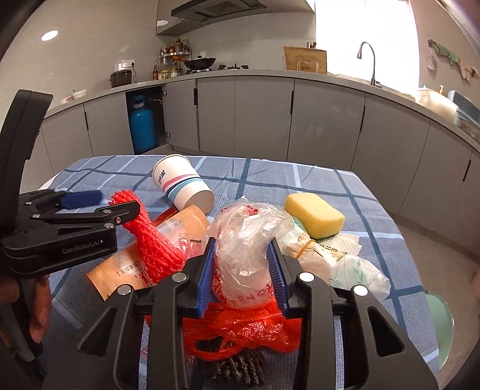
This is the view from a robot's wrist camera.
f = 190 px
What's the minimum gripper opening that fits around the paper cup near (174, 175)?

My estimate is 5.1cm.

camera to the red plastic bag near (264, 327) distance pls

Somewhere near 9.9cm.

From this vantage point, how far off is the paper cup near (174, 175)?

Close to 23.9cm.

